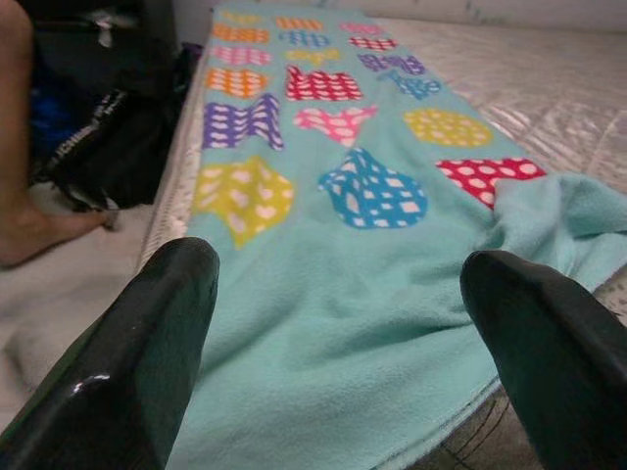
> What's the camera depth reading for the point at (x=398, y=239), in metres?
Relative to the camera, the point at (x=398, y=239) sits at a depth of 0.356 metres.
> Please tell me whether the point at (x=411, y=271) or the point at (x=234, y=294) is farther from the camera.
Given the point at (x=411, y=271) and the point at (x=234, y=294), the farther one from the lens is the point at (x=411, y=271).
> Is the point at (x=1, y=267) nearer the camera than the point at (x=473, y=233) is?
no
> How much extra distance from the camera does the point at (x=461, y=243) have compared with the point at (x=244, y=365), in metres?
The depth of the point at (x=461, y=243) minus the depth of the point at (x=244, y=365) comes out to 0.111 metres.
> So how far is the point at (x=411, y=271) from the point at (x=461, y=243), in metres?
Measured in 3D, the distance from the point at (x=411, y=271) to the point at (x=461, y=243) is 0.066 metres.
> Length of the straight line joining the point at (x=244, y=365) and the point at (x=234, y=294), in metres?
A string stretched from the point at (x=244, y=365) to the point at (x=234, y=294) would measure 0.052 metres.
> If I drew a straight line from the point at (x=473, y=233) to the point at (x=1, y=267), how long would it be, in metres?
The 3D distance between the point at (x=473, y=233) and the point at (x=1, y=267) comes to 0.970 metres.
